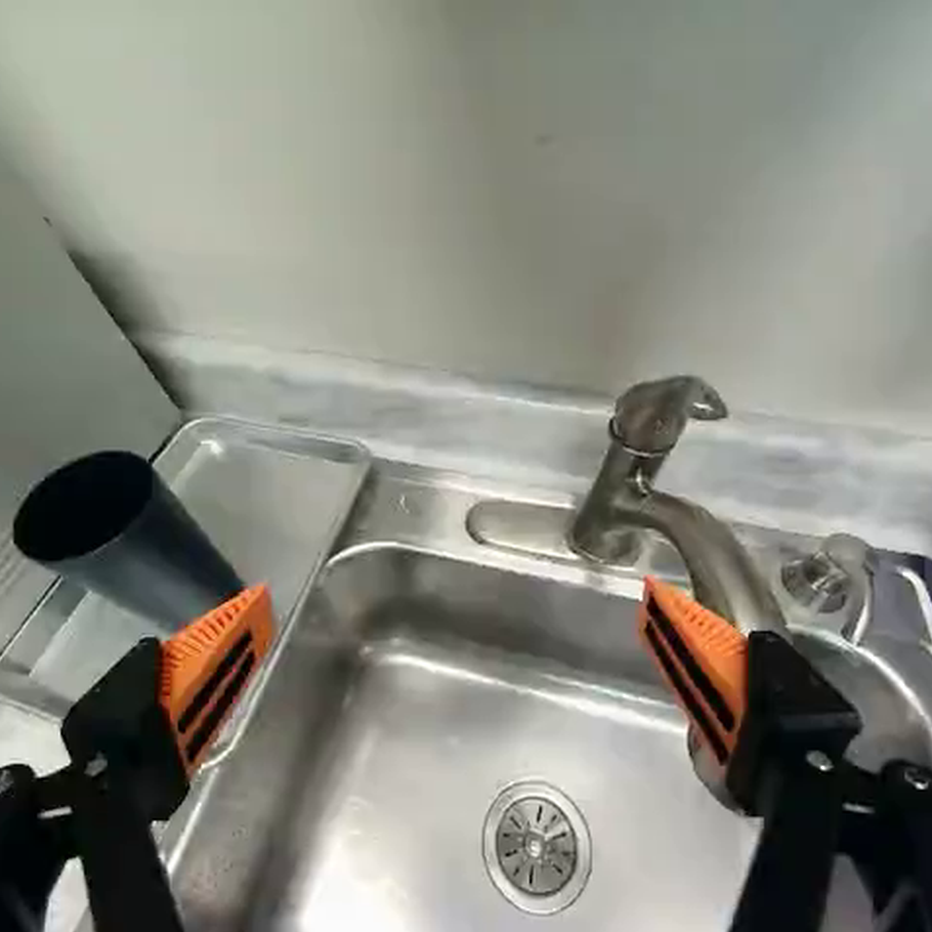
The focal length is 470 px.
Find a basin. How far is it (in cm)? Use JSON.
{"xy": [456, 761], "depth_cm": 53.5}
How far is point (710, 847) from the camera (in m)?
0.477
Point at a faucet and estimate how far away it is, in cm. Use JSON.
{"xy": [624, 507], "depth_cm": 34.3}
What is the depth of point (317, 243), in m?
0.399
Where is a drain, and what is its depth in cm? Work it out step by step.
Position in the image: (538, 845)
Opposite edges: (483, 847), (589, 847)
Size in the image = 589 - 483 = 106 px
Real size ≈ 11.1 cm
Distance from the camera = focal length * real size / size in the image = 470 * 11.1 / 106 = 49.2 cm
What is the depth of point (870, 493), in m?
0.429
